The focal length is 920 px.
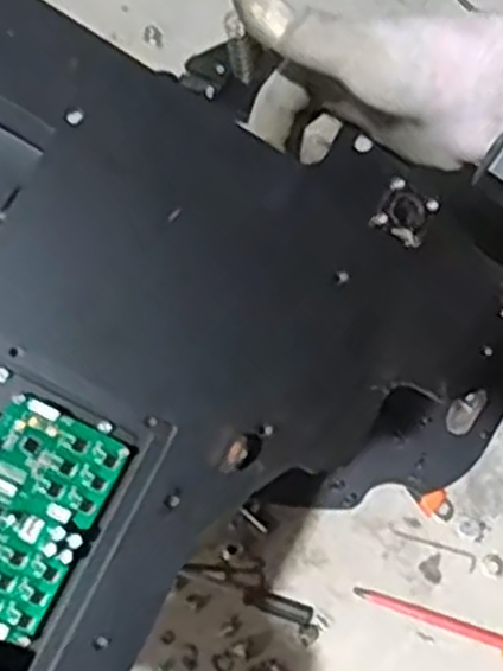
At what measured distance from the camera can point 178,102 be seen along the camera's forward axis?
0.474 meters

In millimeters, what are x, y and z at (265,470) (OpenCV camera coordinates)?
(7, 69, 467)

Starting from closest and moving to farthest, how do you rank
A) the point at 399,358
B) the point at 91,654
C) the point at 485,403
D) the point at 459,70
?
the point at 459,70, the point at 91,654, the point at 399,358, the point at 485,403

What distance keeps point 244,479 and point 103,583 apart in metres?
0.085

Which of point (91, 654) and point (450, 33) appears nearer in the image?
point (450, 33)

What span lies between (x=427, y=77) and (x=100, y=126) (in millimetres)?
166

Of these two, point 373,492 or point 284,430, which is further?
point 373,492

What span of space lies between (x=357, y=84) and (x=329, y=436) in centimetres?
18.0

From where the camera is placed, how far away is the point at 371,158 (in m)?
0.502

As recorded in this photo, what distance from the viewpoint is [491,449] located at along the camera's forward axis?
3.021ft

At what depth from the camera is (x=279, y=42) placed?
0.400 meters

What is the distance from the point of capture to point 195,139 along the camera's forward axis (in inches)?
18.82

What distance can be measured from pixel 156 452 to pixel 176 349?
2.09 inches

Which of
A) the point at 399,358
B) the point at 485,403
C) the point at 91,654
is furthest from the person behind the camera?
the point at 485,403

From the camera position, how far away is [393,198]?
49.6 cm

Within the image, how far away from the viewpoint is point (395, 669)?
84.8cm

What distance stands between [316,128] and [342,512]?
0.497m

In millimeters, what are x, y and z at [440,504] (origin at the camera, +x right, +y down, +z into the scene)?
(188, 168, 897)

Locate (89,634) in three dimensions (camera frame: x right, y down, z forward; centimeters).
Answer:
(-7.7, 14.4, 43.8)

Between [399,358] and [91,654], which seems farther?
[399,358]

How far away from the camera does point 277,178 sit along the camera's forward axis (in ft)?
1.598

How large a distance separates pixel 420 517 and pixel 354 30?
23.69 inches

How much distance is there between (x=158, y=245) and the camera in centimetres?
47.3
